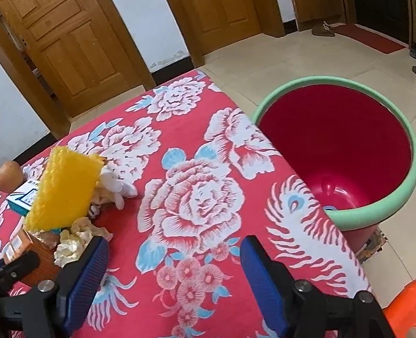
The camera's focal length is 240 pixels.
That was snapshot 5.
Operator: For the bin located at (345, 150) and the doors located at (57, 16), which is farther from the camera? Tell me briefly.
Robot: The farther one is the doors.
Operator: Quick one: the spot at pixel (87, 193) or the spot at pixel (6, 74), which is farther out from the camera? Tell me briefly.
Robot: The spot at pixel (6, 74) is more distant.
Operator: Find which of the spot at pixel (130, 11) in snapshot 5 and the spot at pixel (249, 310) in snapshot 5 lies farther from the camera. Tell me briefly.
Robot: the spot at pixel (130, 11) in snapshot 5
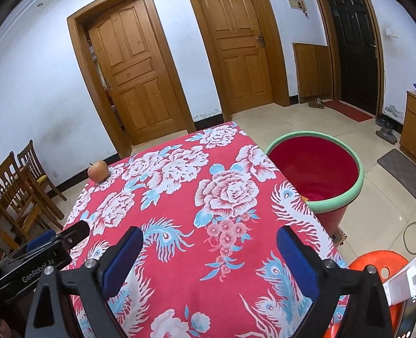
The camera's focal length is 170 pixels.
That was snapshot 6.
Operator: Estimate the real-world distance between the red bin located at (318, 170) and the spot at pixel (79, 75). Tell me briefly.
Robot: They're about 85.6 inches apart.
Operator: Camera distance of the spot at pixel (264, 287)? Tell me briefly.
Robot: The spot at pixel (264, 287) sits about 6.0 inches away.
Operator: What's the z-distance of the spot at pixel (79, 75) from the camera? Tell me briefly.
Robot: 50.3 inches from the camera.
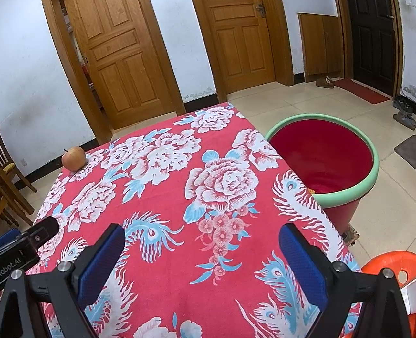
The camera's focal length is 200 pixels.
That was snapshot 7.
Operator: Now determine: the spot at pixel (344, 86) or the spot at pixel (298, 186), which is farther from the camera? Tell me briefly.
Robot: That's the spot at pixel (344, 86).
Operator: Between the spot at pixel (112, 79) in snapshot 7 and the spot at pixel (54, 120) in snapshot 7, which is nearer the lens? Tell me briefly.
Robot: the spot at pixel (54, 120) in snapshot 7
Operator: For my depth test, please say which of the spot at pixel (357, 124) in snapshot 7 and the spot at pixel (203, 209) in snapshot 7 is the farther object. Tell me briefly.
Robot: Probably the spot at pixel (357, 124) in snapshot 7.
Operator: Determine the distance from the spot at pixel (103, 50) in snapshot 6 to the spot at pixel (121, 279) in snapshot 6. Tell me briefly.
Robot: Around 94.3 inches.
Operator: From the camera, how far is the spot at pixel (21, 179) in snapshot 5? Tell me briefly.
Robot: About 14.6 inches.
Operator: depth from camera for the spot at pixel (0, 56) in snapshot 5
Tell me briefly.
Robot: 42.7 inches from the camera.
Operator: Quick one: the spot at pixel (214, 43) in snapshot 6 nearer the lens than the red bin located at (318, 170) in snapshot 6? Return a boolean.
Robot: False
